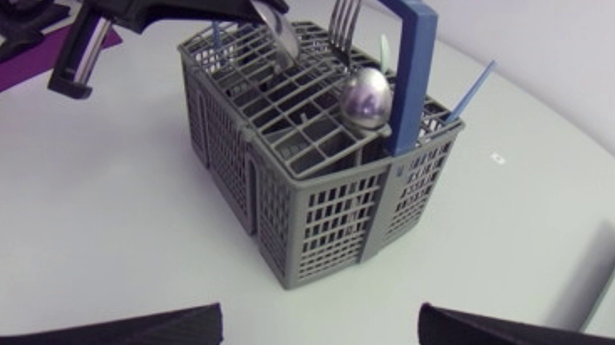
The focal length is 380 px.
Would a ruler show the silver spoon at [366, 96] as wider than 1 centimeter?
Yes

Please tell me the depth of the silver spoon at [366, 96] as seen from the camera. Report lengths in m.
~0.196 meters

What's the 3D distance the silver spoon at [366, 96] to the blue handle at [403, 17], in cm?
~4.8 centimeters

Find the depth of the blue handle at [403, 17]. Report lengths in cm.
~17.5 centimeters

